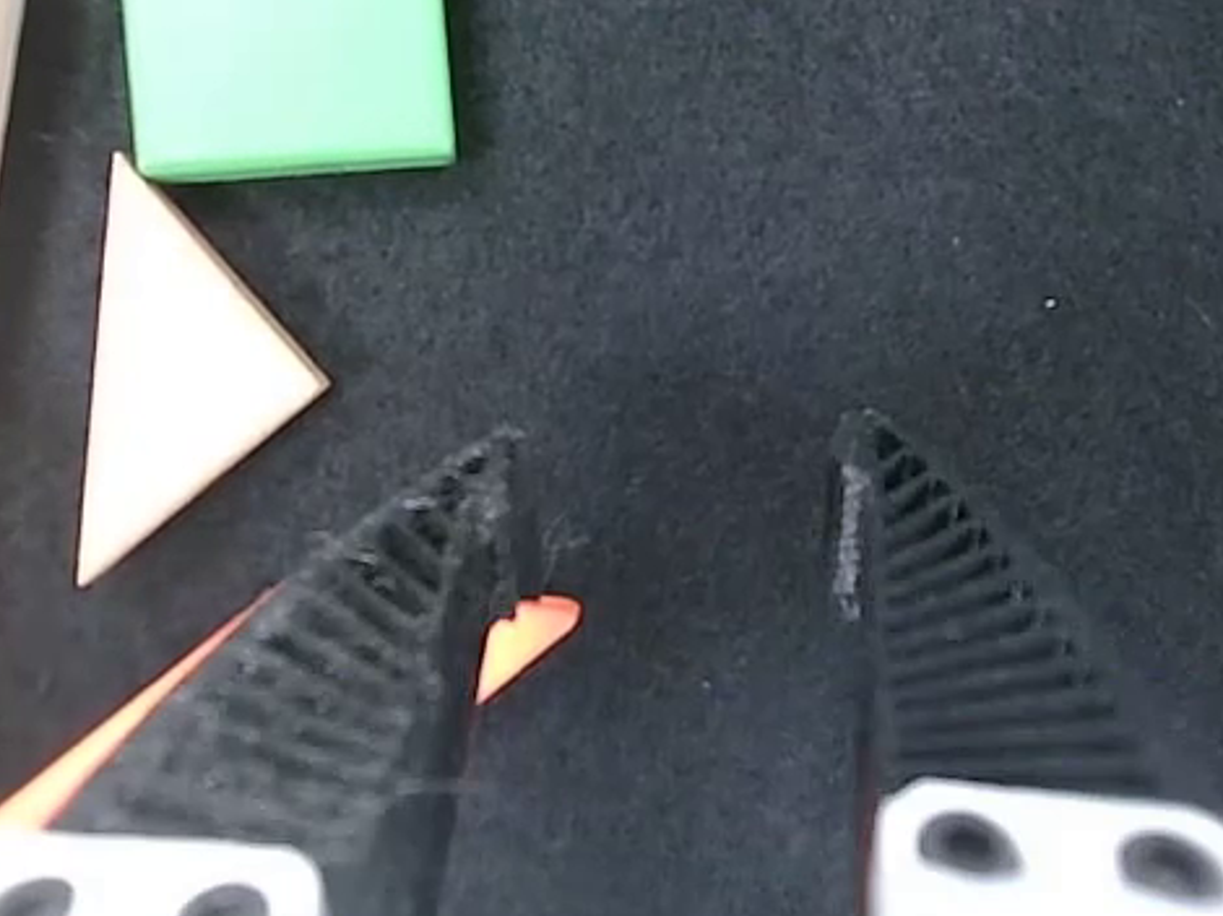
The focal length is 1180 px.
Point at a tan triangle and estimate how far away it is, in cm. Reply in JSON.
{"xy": [204, 376], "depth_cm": 13.6}
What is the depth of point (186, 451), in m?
0.135
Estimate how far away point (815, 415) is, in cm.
15.3
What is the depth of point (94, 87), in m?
0.141
